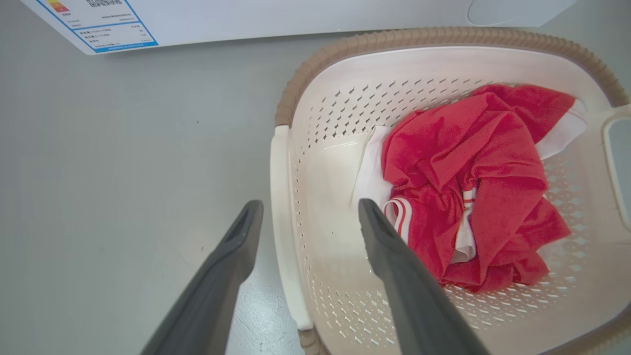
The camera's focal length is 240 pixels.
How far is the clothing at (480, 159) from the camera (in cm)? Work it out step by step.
Physical span: about 20.0 cm
Endpoints: (461, 286), (492, 84)
Span in pixels = sqrt((492 - 461)^2 + (286 - 84)^2) = 204 px
Distance = focal length * physical span / span in pixels = 240 * 20.0 / 204 = 23.5 cm
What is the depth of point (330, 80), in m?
0.18
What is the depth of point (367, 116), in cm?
26.6
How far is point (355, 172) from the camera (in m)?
0.29
